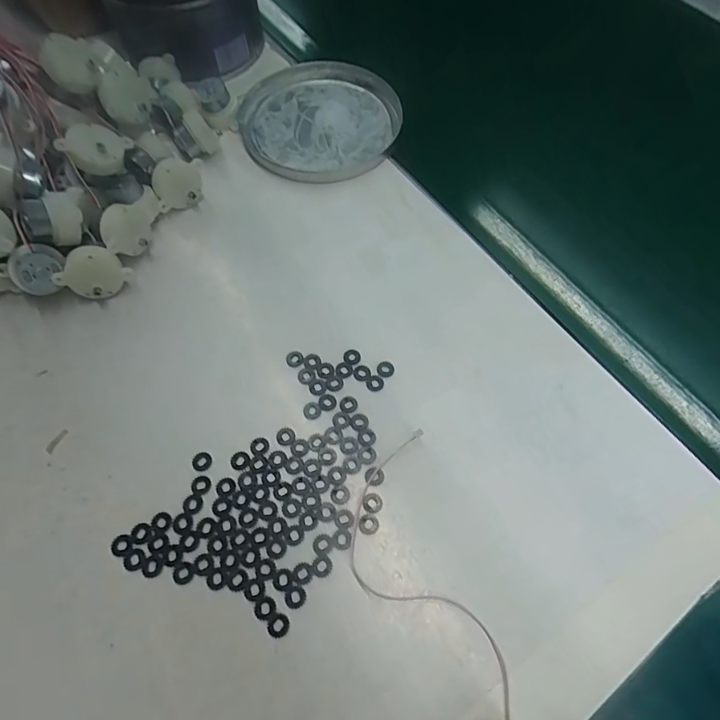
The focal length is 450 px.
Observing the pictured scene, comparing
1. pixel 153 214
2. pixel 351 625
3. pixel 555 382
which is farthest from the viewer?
pixel 153 214

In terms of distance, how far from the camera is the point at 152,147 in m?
0.319

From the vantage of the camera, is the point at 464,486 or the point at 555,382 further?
the point at 555,382

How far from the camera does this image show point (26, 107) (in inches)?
11.24

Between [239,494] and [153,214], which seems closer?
[239,494]

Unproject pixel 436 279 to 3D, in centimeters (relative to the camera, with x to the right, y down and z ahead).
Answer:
(5.3, -5.6, 31.4)

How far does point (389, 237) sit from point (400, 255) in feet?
0.054

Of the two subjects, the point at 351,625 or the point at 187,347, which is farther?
the point at 187,347

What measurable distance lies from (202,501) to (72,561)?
6.8 centimetres

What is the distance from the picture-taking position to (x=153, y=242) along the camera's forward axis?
0.317 meters

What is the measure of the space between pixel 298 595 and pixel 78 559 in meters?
0.115

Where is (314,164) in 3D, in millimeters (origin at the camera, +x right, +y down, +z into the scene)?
(-35, -153, 354)

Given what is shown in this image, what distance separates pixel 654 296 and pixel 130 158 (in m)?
0.857

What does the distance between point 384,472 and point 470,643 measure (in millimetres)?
91

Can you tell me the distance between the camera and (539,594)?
0.228 m

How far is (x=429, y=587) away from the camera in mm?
228

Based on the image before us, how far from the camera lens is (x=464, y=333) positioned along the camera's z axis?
11.54 inches

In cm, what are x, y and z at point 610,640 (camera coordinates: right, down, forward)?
(12.2, 13.6, 22.0)

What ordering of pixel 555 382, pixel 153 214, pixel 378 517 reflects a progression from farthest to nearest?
1. pixel 153 214
2. pixel 555 382
3. pixel 378 517

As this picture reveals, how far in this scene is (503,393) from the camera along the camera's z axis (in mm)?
276

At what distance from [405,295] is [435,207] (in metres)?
0.087

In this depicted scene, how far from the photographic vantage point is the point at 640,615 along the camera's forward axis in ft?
0.740

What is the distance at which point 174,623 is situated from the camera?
219 mm
